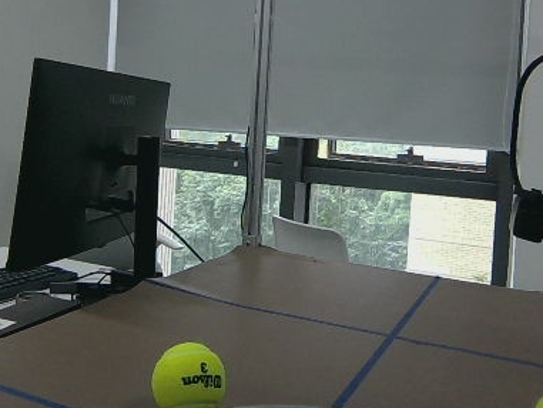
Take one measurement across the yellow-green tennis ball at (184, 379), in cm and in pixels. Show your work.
True size ≈ 6.7 cm
Opposite edges: (151, 387), (223, 370)
Size in the image = √((223 − 151)² + (387 − 370)²) = 74 px
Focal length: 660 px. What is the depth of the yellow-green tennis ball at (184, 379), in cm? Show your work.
Depth = focal length × true size ÷ size in the image = 660 × 6.7 ÷ 74 = 59.8 cm
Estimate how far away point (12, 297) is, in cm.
126.4
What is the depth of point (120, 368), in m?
0.72
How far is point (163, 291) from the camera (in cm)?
101.6
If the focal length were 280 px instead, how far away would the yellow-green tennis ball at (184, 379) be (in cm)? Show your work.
Depth = focal length × true size ÷ size in the image = 280 × 6.7 ÷ 74 = 25.4 cm
